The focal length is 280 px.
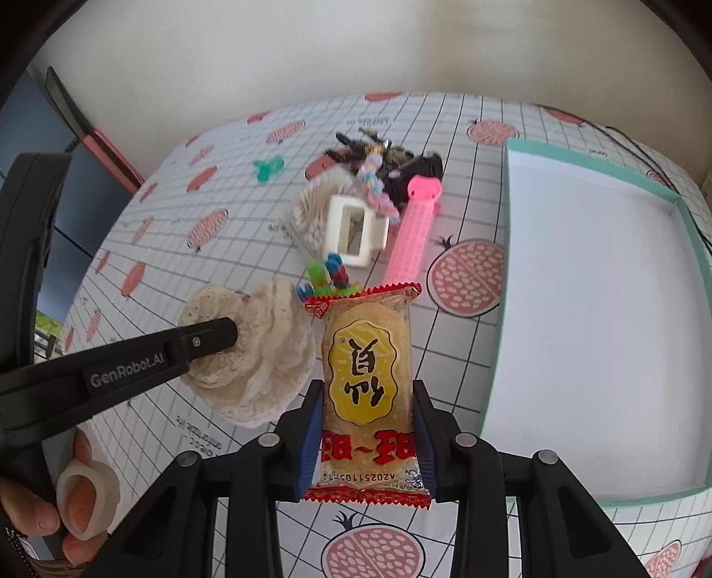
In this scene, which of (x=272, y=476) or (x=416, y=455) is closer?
(x=272, y=476)

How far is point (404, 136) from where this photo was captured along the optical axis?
30.6cm

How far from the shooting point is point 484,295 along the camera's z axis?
183 millimetres

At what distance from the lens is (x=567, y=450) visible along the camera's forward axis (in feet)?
0.371

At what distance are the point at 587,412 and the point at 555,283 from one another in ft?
0.314

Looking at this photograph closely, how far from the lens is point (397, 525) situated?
0.125 metres

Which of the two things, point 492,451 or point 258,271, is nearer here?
point 492,451

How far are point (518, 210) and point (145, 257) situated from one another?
51.9cm

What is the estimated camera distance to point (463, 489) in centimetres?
5.8

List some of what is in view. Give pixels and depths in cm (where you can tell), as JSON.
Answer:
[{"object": "coloured coil tie", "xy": [327, 276]}, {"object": "rice cracker packet", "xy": [368, 371], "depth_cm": 10.6}, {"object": "green clip", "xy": [268, 169], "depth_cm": 33.9}, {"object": "pink comb", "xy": [413, 235], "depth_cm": 19.3}, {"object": "shallow teal box", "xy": [599, 312], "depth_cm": 14.5}]

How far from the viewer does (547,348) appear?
14.9cm

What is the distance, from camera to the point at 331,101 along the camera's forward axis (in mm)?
431

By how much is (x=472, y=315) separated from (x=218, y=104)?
0.842 metres

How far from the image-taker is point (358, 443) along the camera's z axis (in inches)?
3.73

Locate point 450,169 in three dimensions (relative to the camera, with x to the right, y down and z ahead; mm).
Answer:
(95, -124, 255)

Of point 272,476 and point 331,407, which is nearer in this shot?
point 272,476

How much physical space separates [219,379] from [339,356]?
69mm

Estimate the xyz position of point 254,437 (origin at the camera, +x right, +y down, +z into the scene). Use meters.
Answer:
(-0.077, 0.109, 0.177)
